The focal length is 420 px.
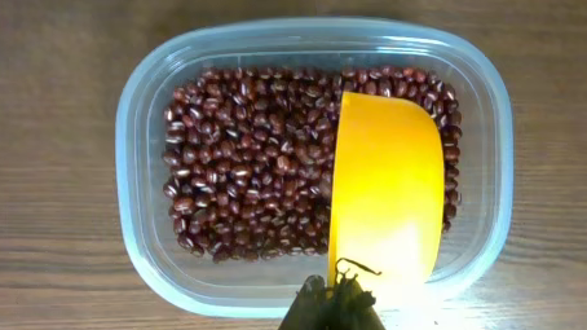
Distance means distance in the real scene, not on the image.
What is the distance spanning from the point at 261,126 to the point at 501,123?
105mm

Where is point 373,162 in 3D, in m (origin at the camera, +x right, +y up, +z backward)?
(0.023, 0.001, -0.119)

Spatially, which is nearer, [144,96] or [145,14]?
[144,96]

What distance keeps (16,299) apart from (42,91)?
0.116m

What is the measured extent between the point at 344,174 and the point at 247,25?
0.260 ft

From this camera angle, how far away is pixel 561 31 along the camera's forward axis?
0.234 m

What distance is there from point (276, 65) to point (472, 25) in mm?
128

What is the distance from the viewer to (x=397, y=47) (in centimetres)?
17.2

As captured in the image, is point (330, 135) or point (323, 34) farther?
point (330, 135)

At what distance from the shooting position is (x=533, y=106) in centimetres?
23.9

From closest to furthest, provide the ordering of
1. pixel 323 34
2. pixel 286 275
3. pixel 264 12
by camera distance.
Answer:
pixel 323 34
pixel 286 275
pixel 264 12

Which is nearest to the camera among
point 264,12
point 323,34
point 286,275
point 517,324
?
point 323,34

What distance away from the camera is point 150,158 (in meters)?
0.179

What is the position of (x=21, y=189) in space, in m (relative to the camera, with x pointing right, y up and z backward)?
(-0.147, -0.013, -0.245)

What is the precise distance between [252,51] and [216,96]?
3.0 cm

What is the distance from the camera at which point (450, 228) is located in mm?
194

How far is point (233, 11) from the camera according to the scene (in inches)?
9.20

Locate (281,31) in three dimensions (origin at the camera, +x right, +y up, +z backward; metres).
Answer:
(-0.004, 0.053, -0.164)

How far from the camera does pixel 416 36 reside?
164 mm

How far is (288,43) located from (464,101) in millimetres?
85

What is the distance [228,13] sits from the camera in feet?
0.767

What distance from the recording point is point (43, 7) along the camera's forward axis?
23.4cm

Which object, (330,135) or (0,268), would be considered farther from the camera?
(0,268)
